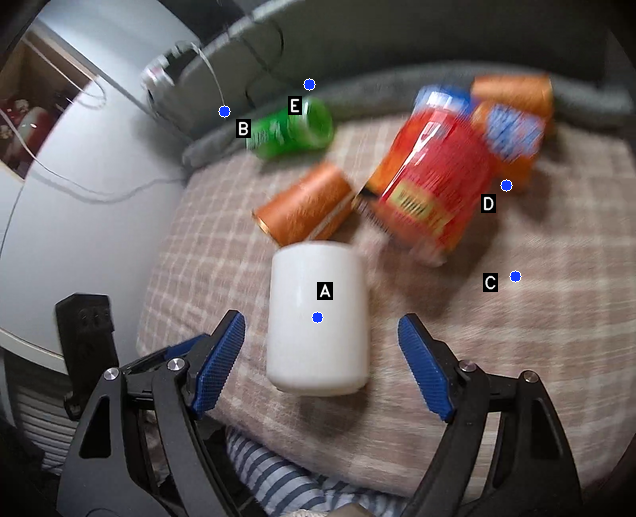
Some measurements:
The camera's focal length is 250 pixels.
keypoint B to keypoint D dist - 18.6 inches
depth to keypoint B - 15.6 inches
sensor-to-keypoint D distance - 6.6 inches
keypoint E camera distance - 12.1 inches
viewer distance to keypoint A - 5.6 inches
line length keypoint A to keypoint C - 5.9 inches
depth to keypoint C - 5.5 inches
